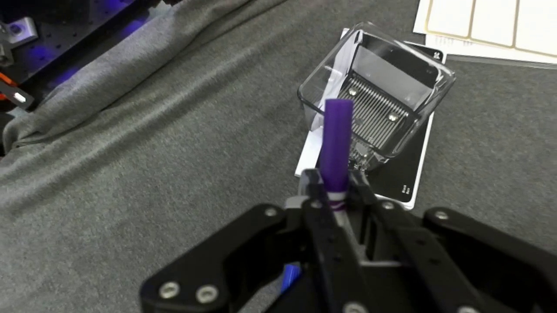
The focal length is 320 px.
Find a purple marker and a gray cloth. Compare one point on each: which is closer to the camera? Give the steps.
Purple marker: at (337, 126), depth ≈ 15.3 cm
Gray cloth: at (159, 142), depth ≈ 37.4 cm
Comparison: 15.3 < 37.4
Closer to the camera: purple marker
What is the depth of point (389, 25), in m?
0.407
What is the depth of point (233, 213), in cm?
34.1
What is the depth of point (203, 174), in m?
0.358
